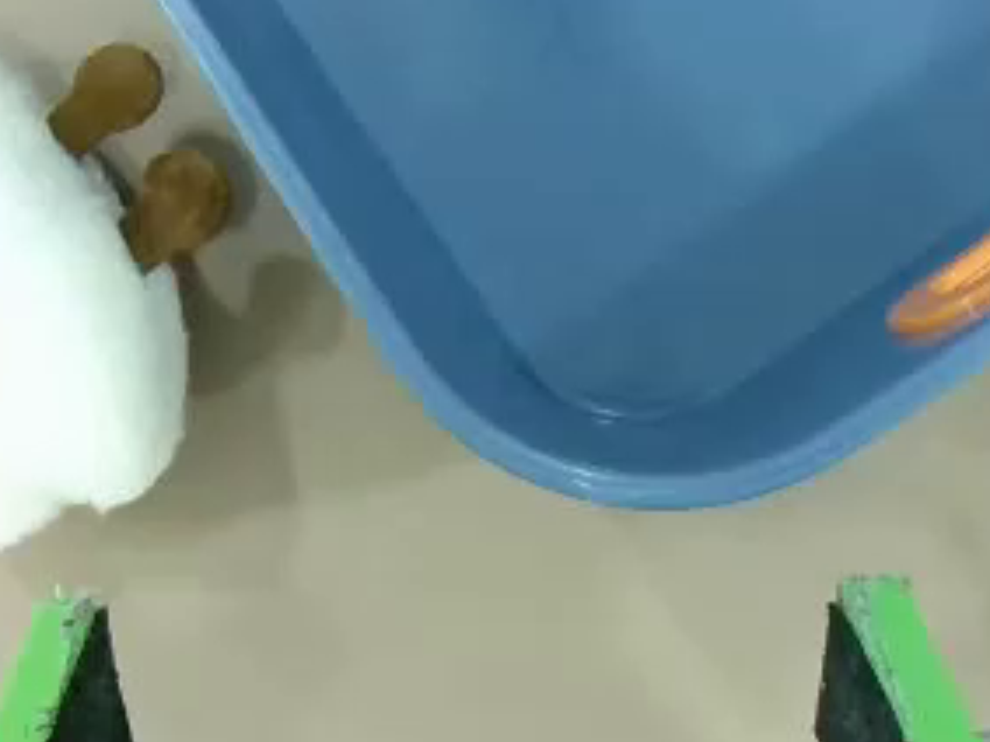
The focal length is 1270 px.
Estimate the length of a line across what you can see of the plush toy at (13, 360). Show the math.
Physical size: about 8.6 cm
Edges: (0, 547), (33, 93)
Size in pixels = sqrt((33 - 0)^2 + (547 - 93)^2) = 455 px
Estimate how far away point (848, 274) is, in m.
0.233
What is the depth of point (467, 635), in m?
0.239
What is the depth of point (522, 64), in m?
0.244
